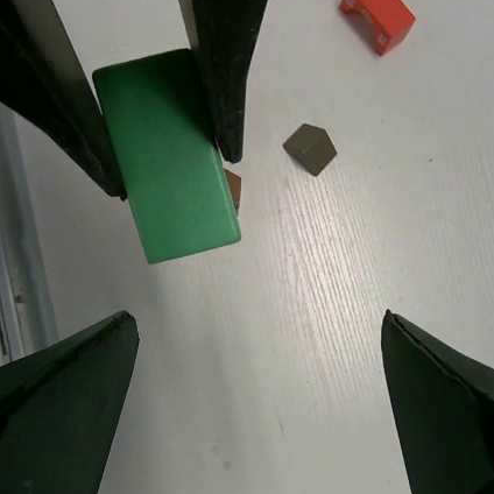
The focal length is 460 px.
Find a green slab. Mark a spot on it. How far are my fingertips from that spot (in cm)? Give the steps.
Where the fingertips would meet: at (259, 323), depth: about 14.9 cm
Green slab: at (168, 161), depth: about 13.3 cm
Ahead = object depth - fingertip depth = 13.3 - 14.9 = -1.6 cm
Right of the fingertips: about -2.6 cm
Down from the fingertips: about -4.9 cm
Straight-line distance = sqrt(ahead^2 + right^2 + down^2) = sqrt((-1.6)^2 + (-2.6)^2 + (-4.9)^2) = 5.8 cm
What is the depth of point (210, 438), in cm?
36.5
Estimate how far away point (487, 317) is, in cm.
39.3
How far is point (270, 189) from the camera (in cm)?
38.7
